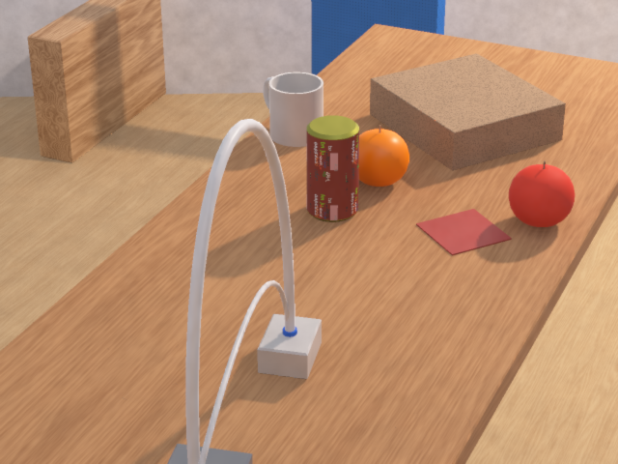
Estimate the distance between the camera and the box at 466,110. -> 1.9 m.
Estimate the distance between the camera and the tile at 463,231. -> 1.8 m.
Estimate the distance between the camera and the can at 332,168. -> 1.7 m.
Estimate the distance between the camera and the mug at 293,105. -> 1.9 m.
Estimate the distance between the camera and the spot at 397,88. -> 2.0 m.
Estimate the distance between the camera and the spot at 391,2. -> 3.6 m.
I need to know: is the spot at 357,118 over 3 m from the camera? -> no
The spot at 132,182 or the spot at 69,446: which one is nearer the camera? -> It's the spot at 69,446.
